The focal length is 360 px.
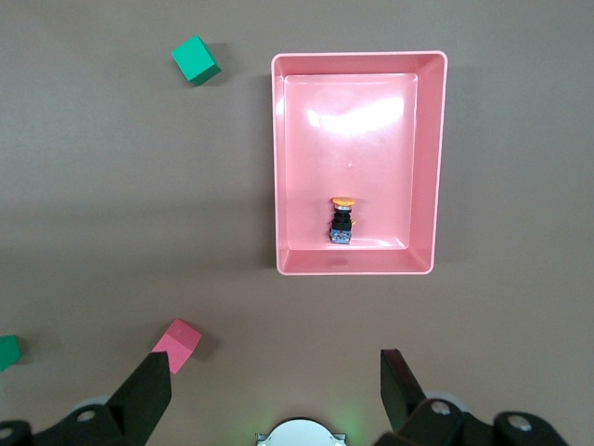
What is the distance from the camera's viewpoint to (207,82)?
23.39 inches

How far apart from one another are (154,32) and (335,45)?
29.4 cm

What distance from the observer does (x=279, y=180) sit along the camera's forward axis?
57.0cm

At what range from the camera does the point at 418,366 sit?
70.3 centimetres

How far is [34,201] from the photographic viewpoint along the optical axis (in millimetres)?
647

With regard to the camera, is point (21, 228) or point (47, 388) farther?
point (47, 388)

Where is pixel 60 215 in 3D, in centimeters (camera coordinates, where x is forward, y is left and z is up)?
(65.2, 43.7, 1.7)

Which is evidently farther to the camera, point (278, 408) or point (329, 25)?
point (278, 408)

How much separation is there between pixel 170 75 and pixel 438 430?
0.635 meters

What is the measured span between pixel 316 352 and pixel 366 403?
15.5cm

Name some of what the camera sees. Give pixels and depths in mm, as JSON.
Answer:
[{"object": "pink tray", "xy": [279, 168], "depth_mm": 568}]

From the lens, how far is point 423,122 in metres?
0.564

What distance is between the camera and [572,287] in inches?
25.86

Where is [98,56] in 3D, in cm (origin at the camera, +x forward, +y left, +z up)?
(58.8, 33.1, 27.8)

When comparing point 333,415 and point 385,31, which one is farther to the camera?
point 333,415

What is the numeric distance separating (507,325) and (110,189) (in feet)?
2.550

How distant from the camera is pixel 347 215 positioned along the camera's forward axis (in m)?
0.611

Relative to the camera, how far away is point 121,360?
0.718m
